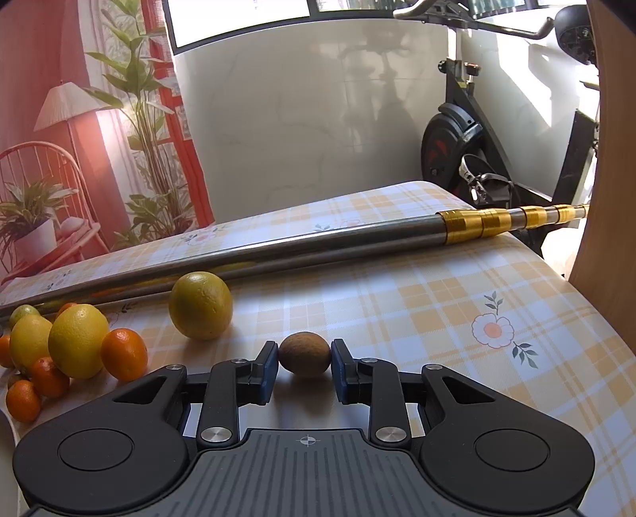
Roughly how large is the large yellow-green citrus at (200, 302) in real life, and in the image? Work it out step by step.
True size ~ 4.6 cm
Edge pixels: (200, 271), (200, 340)
Size in the image = 340 - 271 = 69 px
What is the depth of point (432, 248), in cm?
24.6
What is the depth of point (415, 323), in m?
0.180
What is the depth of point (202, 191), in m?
1.129
